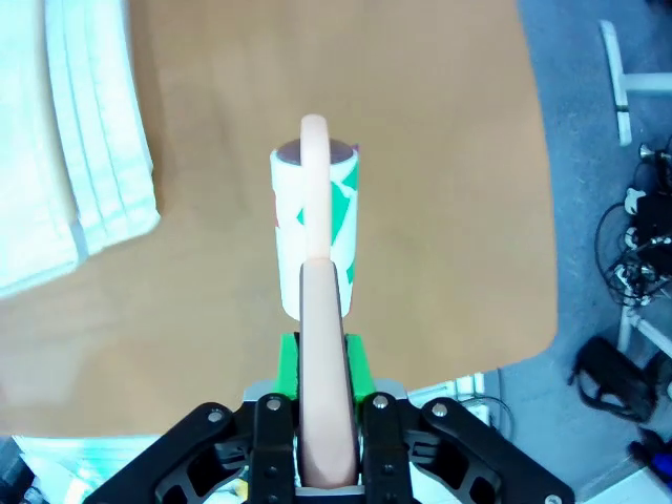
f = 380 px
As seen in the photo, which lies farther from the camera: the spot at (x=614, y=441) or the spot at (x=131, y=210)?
the spot at (x=614, y=441)
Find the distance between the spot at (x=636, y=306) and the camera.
123.4 cm
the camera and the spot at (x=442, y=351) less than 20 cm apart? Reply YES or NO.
NO
